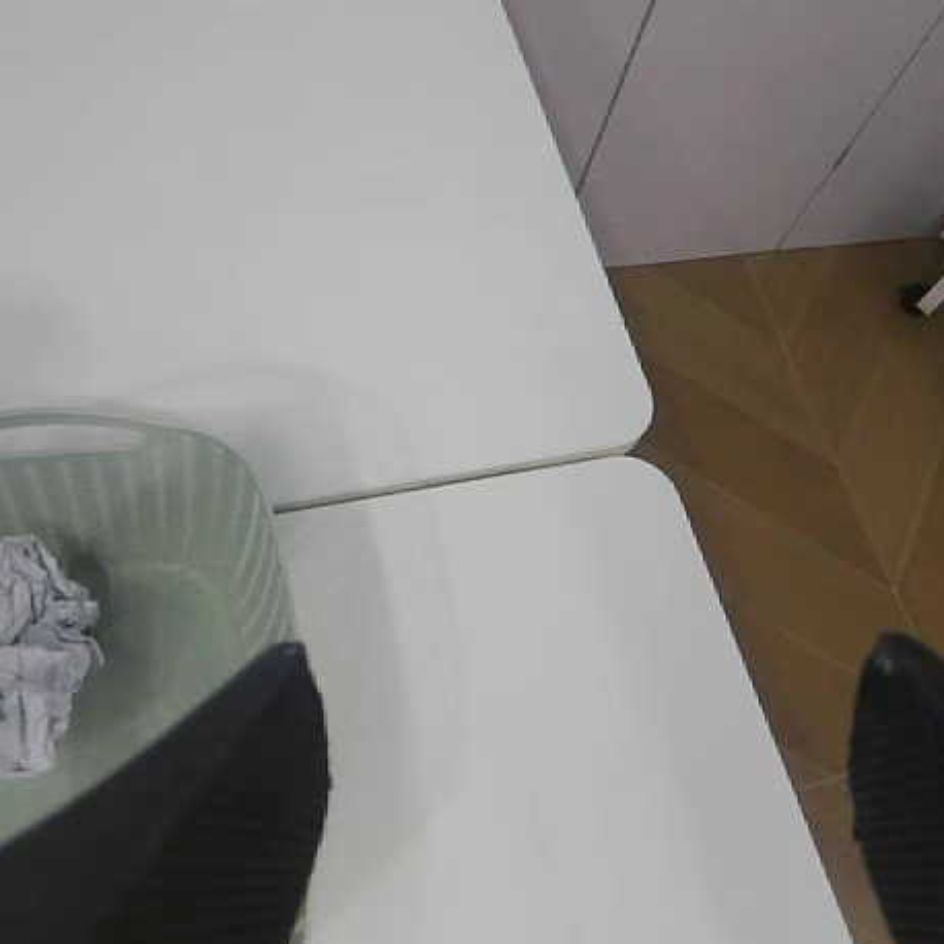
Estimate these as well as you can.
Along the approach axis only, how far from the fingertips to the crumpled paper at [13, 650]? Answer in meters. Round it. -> 0.20 meters.
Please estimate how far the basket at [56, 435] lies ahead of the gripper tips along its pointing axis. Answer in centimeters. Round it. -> 24 centimeters.
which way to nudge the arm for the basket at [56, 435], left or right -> Left.
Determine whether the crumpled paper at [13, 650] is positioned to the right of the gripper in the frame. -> No.
